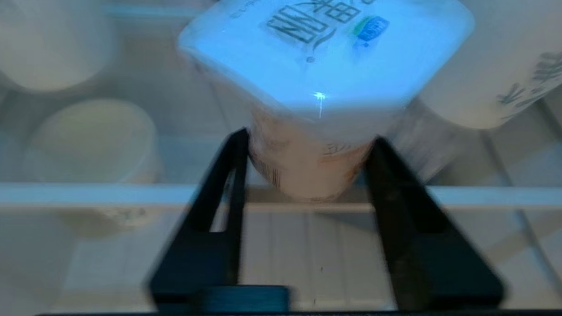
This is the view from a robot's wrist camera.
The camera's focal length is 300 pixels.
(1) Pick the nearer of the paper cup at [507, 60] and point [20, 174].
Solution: The paper cup at [507, 60]
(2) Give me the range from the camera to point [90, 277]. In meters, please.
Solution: Approximately 0.232 m
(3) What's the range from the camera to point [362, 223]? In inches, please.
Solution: Approximately 10.3 in
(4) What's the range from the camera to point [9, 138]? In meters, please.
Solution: Approximately 0.187 m
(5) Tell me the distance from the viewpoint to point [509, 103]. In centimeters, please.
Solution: Approximately 12.4 cm
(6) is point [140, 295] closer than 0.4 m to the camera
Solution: Yes
